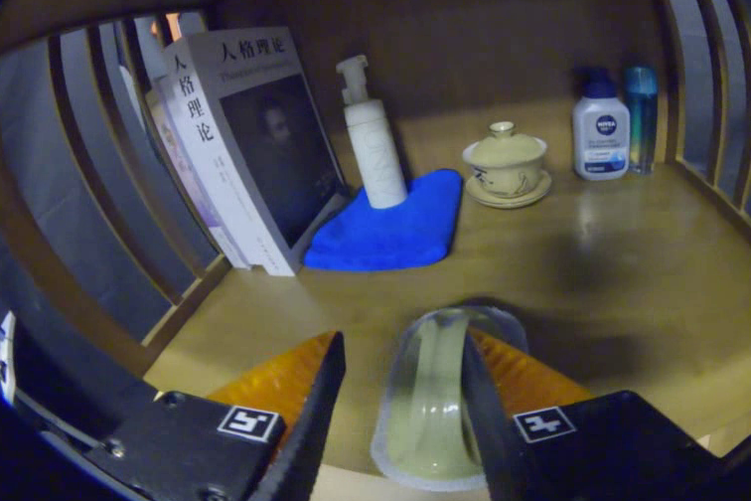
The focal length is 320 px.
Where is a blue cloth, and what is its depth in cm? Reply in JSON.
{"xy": [375, 240], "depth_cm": 27.4}
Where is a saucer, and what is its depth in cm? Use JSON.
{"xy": [481, 195], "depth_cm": 30.9}
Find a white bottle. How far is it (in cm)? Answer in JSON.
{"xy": [600, 112], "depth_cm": 26.3}
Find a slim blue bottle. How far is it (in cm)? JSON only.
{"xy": [640, 78], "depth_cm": 23.5}
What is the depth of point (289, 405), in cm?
7.8
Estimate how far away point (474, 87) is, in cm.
30.9
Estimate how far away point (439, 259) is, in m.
0.256
